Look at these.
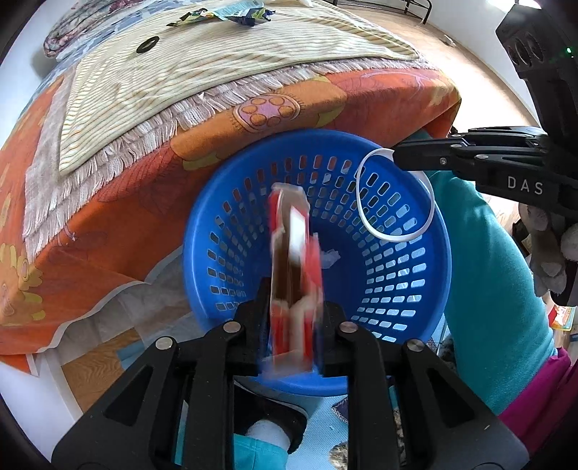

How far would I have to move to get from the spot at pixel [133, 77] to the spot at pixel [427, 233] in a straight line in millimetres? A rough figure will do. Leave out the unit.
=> 383
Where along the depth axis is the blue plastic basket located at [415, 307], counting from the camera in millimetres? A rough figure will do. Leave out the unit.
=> 195
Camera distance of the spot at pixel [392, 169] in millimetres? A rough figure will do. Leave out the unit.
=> 219
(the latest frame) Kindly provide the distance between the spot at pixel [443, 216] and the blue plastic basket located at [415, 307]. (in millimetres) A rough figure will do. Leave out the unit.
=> 193
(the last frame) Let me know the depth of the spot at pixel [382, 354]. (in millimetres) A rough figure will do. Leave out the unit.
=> 63
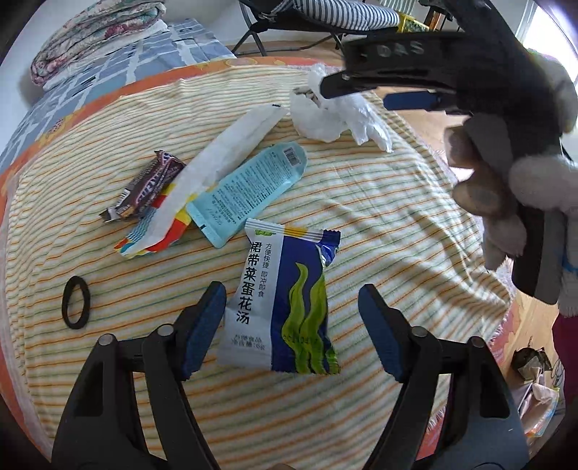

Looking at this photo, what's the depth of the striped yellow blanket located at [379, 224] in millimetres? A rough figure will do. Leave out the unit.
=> 176
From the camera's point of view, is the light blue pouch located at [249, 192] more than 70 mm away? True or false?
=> true
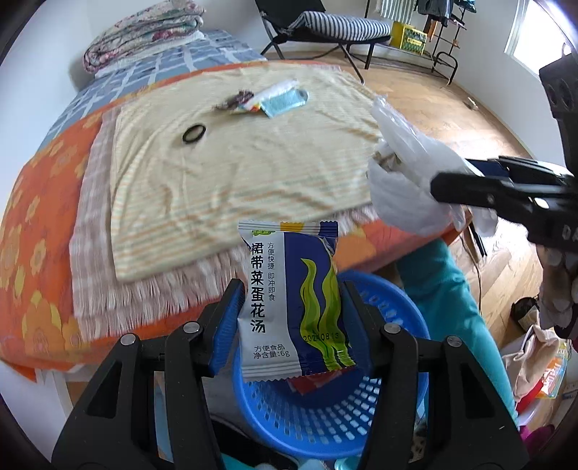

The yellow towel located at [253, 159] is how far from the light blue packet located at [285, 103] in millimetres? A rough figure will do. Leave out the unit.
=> 152
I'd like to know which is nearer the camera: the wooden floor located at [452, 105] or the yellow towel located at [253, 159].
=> yellow towel
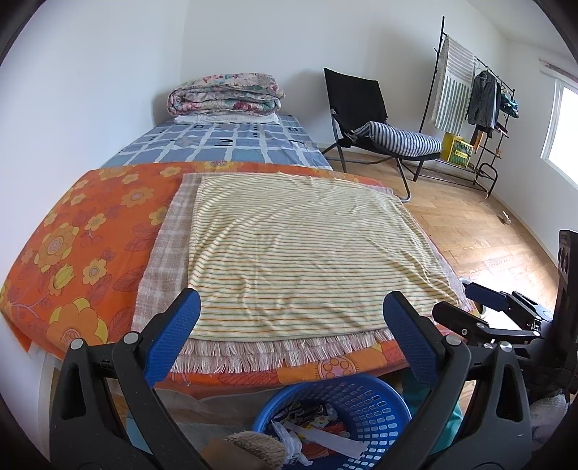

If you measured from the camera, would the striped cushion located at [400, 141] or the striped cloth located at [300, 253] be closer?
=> striped cloth
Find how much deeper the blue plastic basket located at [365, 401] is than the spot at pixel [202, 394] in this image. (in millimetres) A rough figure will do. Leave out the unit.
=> 74
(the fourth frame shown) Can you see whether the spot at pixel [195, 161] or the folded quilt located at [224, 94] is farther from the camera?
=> folded quilt located at [224, 94]
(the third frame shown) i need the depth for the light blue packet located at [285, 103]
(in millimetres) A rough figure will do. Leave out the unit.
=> 349
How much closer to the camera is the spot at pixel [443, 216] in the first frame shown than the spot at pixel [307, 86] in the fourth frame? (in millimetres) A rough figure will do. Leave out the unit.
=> 1316
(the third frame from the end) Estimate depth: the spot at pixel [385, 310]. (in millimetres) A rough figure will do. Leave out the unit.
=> 86
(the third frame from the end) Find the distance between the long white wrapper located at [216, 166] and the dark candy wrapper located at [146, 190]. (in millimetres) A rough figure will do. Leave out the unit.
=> 59
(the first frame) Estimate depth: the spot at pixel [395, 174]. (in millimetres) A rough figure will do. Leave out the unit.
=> 222
